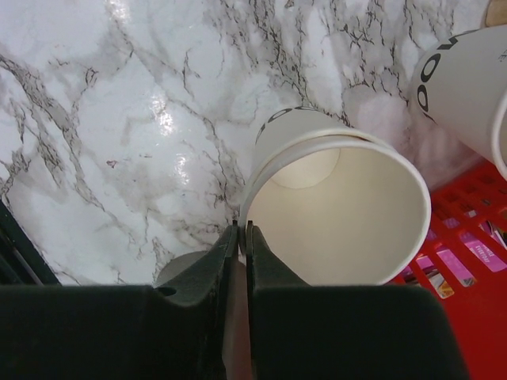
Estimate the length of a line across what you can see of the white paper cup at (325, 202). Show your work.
Real size ≈ 8.6 cm
Endpoints: (253, 170), (420, 246)
Size in pixels = √((420 − 253)² + (246 − 170)²) = 183 px
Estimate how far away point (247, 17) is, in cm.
21.4
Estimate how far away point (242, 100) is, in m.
0.240
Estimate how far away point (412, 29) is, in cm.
22.1
